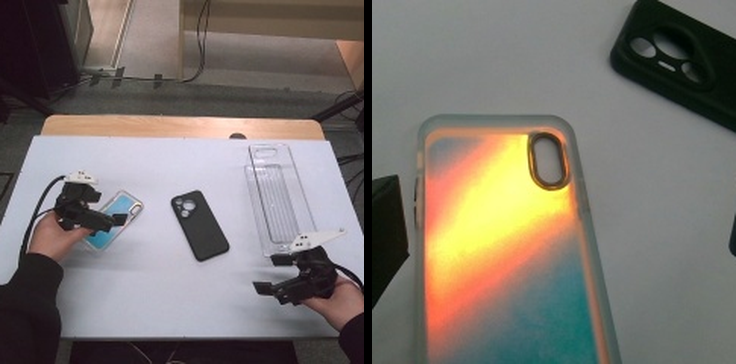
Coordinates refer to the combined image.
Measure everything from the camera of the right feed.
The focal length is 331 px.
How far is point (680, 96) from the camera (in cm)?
19.8
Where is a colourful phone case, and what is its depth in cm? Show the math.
Position in the image: (507, 251)
Edge pixels: (415, 239), (595, 239)
Size in the image = 595 - 415 = 180 px
Physical size ≈ 8.0 cm
Distance from the camera = focal length * physical size / size in the image = 331 * 8.0 / 180 = 14.7 cm
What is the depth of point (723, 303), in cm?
15.2
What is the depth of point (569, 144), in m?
0.173
